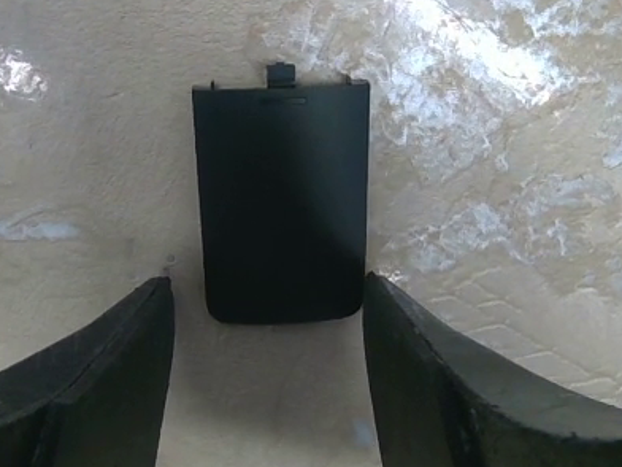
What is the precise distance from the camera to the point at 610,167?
151 millimetres

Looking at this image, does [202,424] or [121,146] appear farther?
[202,424]

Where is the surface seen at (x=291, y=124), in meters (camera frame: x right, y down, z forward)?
(-0.004, -0.023, 0.134)

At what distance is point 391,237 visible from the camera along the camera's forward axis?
0.497 feet

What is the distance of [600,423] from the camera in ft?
0.141

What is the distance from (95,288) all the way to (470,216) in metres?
0.091

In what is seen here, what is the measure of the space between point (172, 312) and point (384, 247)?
0.173ft

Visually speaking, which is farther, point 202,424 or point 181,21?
point 202,424

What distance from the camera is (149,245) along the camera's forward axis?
14.5 centimetres

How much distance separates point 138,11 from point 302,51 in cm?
3.5

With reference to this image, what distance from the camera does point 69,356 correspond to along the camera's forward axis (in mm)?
93

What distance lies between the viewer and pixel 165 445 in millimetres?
167

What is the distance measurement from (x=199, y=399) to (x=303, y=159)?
0.230 feet

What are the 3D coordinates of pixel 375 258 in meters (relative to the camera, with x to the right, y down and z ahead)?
(0.015, 0.006, 0.153)

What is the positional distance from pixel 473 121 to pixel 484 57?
0.014 meters

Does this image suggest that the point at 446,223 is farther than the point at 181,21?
Yes

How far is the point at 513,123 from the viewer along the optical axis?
0.144 metres

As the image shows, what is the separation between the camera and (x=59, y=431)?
0.069 m

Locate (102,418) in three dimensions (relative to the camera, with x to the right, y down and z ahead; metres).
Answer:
(-0.029, 0.026, 0.086)

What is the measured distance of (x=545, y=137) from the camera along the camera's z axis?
0.481 feet

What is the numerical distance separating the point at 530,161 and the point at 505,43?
0.028m
